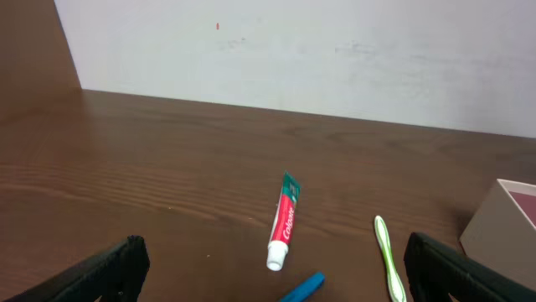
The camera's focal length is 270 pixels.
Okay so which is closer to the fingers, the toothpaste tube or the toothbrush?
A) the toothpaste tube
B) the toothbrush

A) the toothpaste tube

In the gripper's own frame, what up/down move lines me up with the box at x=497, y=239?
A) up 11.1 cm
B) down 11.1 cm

B) down 11.1 cm

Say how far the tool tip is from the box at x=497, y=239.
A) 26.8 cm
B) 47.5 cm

A) 26.8 cm

